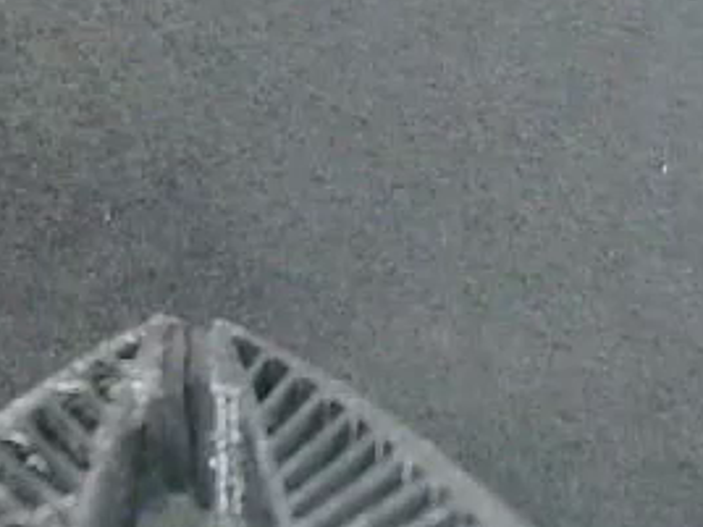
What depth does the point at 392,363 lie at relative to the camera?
193 millimetres

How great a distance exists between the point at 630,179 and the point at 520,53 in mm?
31

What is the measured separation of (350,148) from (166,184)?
0.03 metres

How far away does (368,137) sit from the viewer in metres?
0.21

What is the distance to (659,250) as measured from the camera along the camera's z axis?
0.22m

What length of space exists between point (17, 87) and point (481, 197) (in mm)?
82

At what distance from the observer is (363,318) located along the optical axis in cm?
19.5

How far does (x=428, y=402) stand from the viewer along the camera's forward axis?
0.19 metres

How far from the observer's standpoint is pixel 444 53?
222 millimetres

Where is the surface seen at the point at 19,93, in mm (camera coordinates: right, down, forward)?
(-56, -29, 196)

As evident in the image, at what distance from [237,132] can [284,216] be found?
17 millimetres

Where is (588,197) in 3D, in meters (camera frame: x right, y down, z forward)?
(0.042, -0.012, 0.217)

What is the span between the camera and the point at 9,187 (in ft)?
0.62

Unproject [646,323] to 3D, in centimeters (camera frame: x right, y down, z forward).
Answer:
(5.0, 1.0, 20.9)

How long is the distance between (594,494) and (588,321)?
0.03 metres

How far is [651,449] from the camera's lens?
0.20 m

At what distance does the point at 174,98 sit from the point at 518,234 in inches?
2.53

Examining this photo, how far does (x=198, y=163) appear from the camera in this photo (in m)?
0.20
